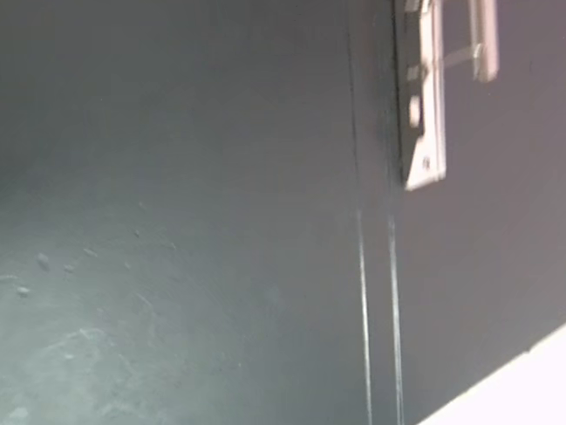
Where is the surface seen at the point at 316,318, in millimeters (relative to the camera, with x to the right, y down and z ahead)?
(10, 38, 238)

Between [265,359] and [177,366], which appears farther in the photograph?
[265,359]

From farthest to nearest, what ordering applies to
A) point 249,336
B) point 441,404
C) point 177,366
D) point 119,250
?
point 441,404
point 249,336
point 177,366
point 119,250

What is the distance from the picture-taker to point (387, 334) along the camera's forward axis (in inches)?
10.64

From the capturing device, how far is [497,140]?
1.021 feet

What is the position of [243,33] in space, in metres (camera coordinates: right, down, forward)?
(-0.014, -0.055, 0.199)

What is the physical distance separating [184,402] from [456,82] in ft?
0.577

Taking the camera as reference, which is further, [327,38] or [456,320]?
[456,320]

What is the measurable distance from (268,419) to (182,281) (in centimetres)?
6.7

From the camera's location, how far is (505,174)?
0.319 meters

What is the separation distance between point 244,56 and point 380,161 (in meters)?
0.080

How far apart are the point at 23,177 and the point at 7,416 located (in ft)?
0.211

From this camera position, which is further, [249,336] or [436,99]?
[436,99]

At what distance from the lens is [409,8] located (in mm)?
256

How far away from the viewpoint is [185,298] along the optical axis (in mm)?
193

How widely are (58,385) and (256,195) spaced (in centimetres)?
9.0

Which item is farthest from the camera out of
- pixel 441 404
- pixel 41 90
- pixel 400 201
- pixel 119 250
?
pixel 441 404

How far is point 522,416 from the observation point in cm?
36.1

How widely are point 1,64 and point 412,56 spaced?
0.172 m

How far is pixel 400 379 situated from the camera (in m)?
0.279

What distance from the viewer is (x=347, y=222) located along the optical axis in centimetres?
24.4

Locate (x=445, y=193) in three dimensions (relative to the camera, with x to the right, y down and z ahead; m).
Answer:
(0.066, -0.008, 0.287)

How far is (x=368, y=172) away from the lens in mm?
250
